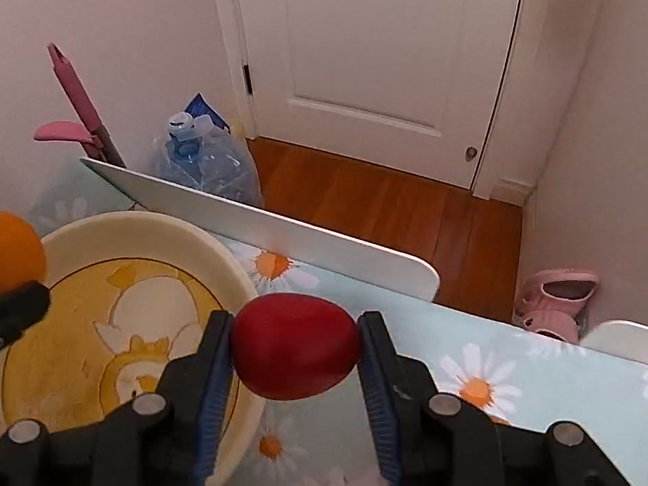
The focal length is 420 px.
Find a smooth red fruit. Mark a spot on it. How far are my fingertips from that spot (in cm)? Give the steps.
Where the fingertips would meet: pixel (295, 334), depth ≈ 12.9 cm
Smooth red fruit: pixel (293, 344), depth ≈ 10.3 cm
Ahead = object depth - fingertip depth = 10.3 - 12.9 = -2.6 cm
Right of the fingertips ≈ -0.1 cm
Down from the fingertips ≈ -0.5 cm
Straight-line distance = √(ahead² + right² + down²) = √((-2.6)² + (-0.1)² + (-0.5)²) = 2.6 cm
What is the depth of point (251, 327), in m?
0.11
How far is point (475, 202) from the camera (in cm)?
124.8
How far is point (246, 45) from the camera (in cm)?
119.9
